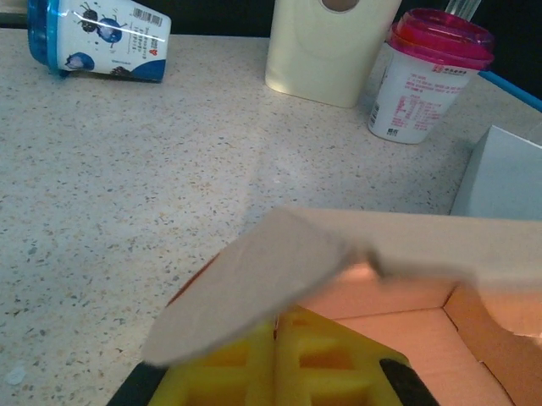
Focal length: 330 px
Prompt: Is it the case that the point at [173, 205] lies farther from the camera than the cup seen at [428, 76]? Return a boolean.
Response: false

